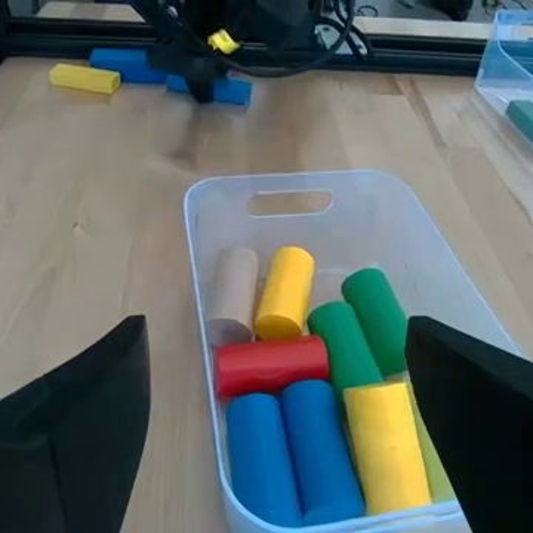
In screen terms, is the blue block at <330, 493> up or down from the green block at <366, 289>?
down
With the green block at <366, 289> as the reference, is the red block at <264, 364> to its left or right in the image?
left
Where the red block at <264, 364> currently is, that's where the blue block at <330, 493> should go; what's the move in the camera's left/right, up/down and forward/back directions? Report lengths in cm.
left by 2.7 cm, up by 4.8 cm and forward by 4.5 cm
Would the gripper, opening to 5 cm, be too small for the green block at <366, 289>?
no
